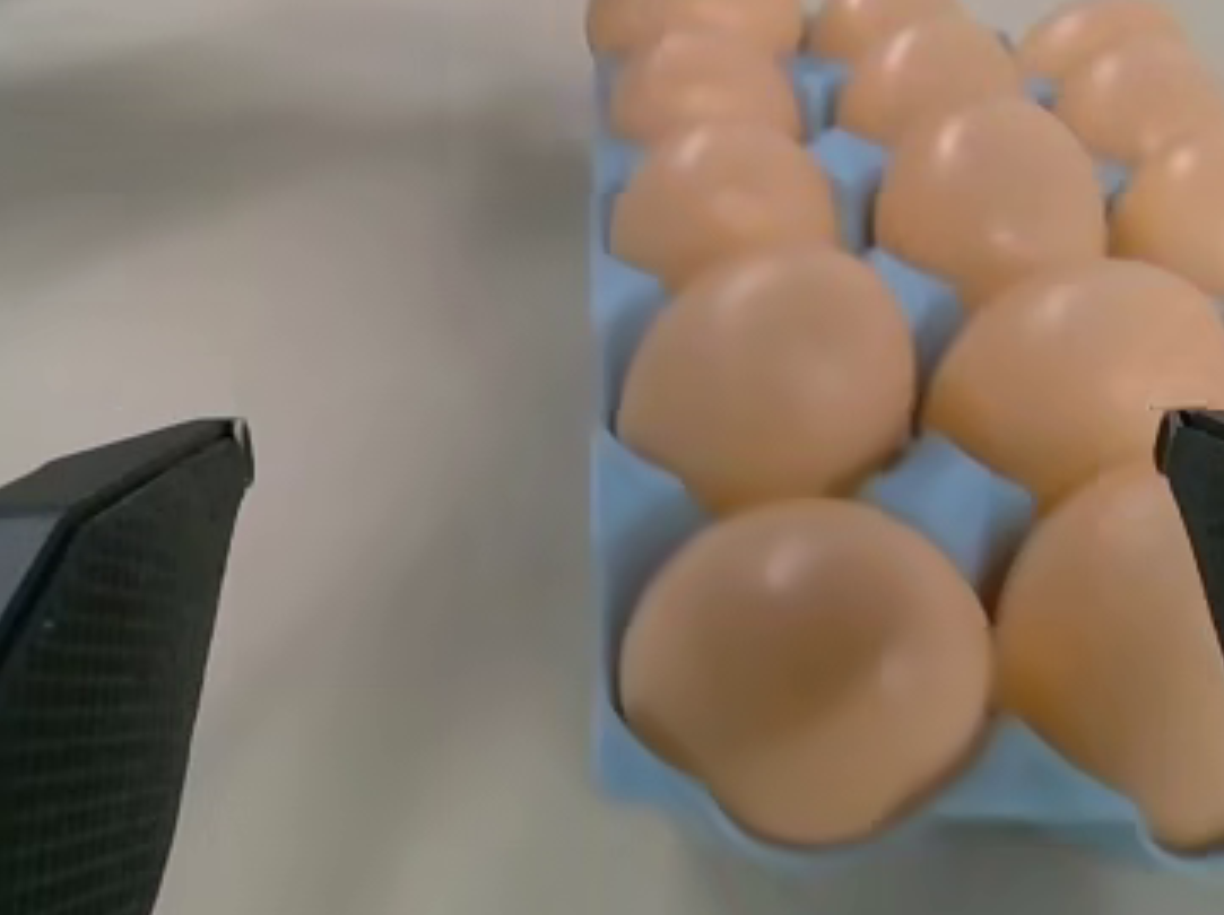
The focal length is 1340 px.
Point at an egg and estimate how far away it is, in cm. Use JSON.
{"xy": [805, 659], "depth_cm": 14.7}
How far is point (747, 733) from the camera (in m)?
0.148
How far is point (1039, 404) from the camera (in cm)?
18.2
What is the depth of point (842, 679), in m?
0.146
